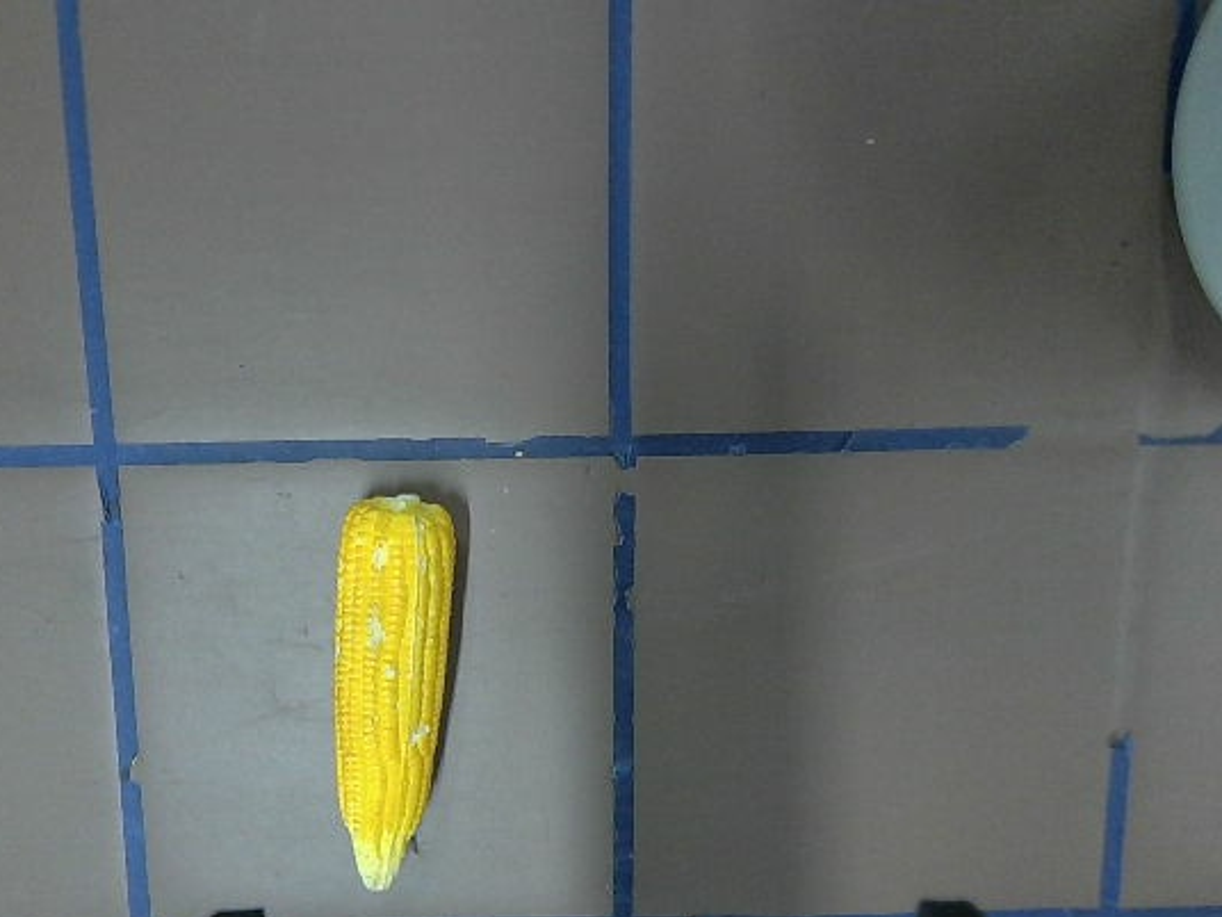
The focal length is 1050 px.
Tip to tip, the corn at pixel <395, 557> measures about 19 cm.
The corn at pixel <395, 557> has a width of 5 cm.
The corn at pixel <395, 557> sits 45 cm from the camera.
